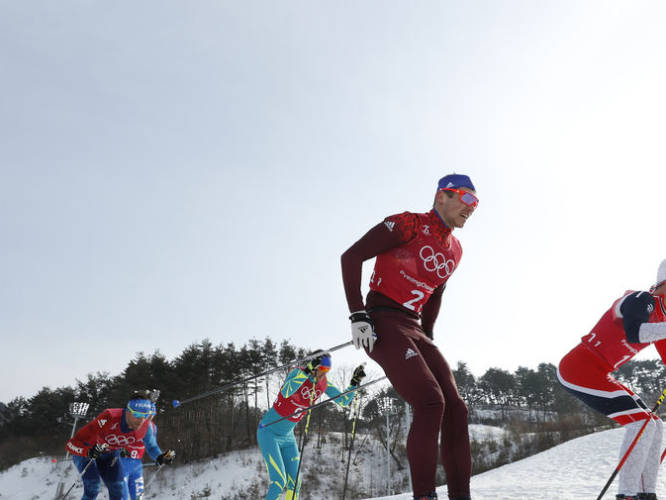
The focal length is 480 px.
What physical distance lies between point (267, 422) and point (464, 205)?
425 centimetres

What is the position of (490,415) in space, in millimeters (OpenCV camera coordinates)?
(21361, 22488, 65123)

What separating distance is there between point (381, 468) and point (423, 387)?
148ft

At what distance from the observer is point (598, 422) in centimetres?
4624

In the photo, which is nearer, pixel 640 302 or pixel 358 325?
pixel 358 325

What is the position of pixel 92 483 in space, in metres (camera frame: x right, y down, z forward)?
(-3.23, 3.15, 6.47)

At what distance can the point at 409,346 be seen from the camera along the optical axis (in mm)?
3010

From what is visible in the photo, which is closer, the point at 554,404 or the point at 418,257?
the point at 418,257

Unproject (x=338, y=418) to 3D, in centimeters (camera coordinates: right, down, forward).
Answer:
(59, 1681, 4786)

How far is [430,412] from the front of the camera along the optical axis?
2689 millimetres

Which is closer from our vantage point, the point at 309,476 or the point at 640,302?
the point at 640,302

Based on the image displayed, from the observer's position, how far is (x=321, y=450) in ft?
139

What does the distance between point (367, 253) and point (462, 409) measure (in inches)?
44.8

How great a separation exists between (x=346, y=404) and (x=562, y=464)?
12557 mm

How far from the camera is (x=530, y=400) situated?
61.6 m

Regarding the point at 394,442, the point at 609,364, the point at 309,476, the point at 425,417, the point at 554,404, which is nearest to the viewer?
the point at 425,417

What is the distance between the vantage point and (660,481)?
8.76 metres

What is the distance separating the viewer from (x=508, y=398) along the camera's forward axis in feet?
212

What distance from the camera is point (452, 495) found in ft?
8.94

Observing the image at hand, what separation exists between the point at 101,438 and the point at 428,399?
5731 mm

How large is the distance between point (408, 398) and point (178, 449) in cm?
4231

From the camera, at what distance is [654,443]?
3.62m

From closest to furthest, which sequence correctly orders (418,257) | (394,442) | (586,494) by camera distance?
(418,257)
(586,494)
(394,442)
